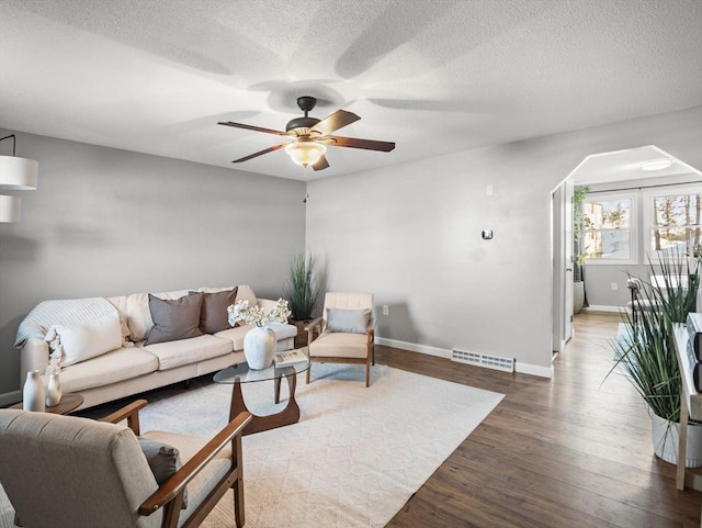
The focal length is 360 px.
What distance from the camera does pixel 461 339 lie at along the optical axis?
4.31 metres

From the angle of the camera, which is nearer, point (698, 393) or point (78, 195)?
point (698, 393)

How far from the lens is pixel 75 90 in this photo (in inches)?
99.7

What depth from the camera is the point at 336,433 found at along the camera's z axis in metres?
2.63

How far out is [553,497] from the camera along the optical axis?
6.33 feet

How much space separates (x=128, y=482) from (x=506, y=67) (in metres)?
2.74

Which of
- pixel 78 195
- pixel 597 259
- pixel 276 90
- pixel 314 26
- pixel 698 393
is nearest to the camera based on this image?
pixel 698 393

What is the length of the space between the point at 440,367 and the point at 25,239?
4351 mm

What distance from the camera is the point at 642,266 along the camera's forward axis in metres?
6.84

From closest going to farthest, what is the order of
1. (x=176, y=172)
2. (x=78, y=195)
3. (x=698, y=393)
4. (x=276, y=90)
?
(x=698, y=393), (x=276, y=90), (x=78, y=195), (x=176, y=172)

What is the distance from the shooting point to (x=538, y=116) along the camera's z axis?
309 cm

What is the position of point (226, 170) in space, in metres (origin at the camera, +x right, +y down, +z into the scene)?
(-1.69, -1.27, 4.89)

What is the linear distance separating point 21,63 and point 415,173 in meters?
3.78

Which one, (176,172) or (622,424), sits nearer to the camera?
(622,424)

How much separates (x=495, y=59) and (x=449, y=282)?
2.71 metres

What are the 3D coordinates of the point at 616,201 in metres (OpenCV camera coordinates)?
(5.31, -1.25, 7.18)

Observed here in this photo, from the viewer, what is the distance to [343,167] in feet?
16.3

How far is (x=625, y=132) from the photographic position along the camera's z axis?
10.5 ft

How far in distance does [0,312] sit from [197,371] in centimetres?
183

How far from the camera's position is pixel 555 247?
4672 millimetres

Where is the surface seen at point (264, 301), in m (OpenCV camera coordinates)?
(-1.09, 0.47, 4.54)

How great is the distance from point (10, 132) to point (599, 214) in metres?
9.23

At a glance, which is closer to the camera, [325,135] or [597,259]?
[325,135]
